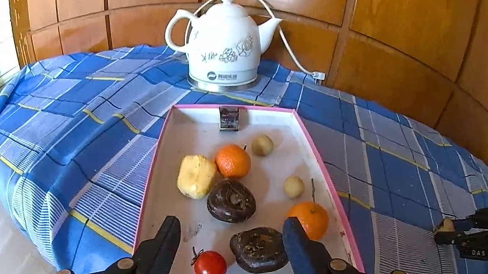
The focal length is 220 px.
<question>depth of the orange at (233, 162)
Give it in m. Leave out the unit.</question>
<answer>0.229</answer>
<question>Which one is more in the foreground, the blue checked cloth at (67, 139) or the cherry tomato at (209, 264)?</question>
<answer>cherry tomato</answer>
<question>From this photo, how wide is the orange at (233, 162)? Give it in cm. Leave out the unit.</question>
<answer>3.6</answer>
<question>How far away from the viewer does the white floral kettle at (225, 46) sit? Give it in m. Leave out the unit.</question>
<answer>0.361</answer>
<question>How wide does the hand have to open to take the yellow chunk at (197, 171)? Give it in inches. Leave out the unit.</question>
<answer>1.4</answer>
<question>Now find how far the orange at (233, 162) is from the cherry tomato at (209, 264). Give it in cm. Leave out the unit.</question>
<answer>10.9</answer>
